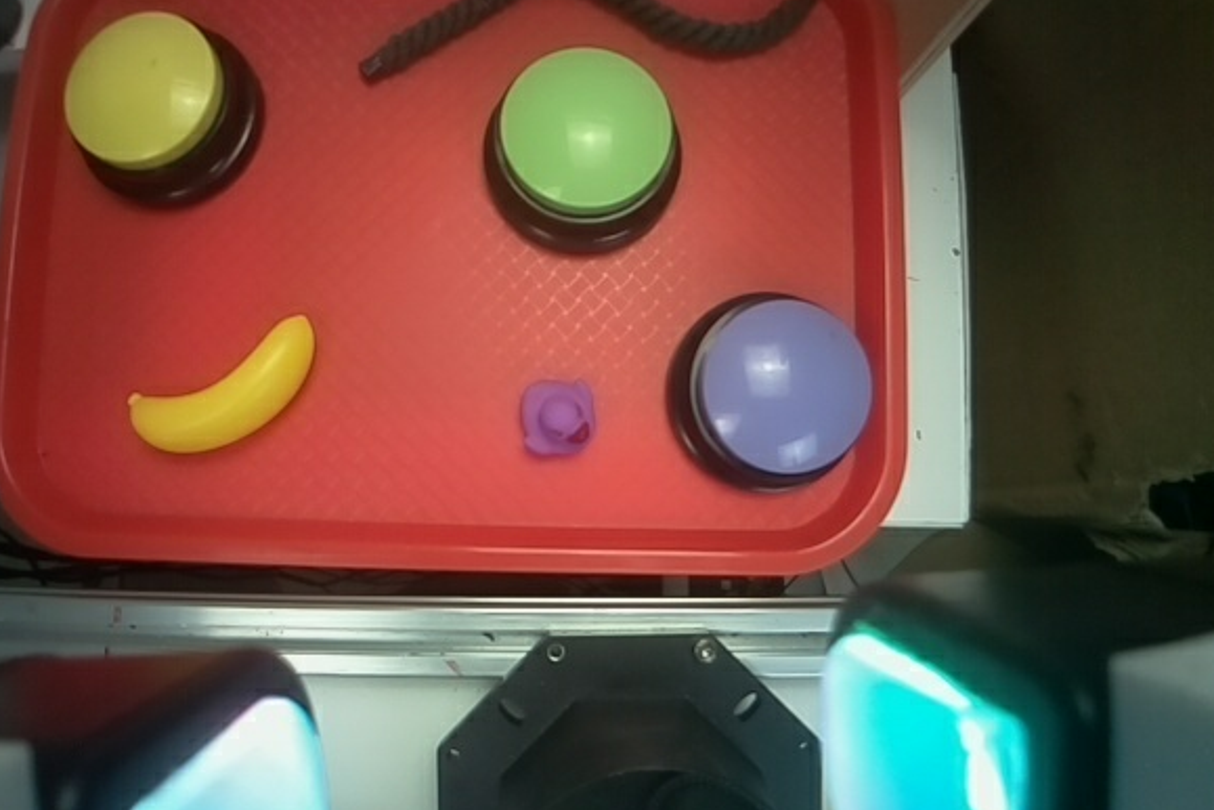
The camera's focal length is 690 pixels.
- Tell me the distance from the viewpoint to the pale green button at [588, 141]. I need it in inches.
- The depth is 11.0 inches.
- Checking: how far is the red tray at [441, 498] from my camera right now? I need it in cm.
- The red tray at [441, 498] sits about 30.3 centimetres away.
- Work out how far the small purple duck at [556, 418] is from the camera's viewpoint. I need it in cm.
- 28.4 centimetres or so.
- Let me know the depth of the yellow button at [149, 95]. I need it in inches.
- I'd estimate 10.8 inches.
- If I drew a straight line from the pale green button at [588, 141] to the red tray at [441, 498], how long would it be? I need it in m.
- The distance is about 0.162 metres.
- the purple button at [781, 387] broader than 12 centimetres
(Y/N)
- N
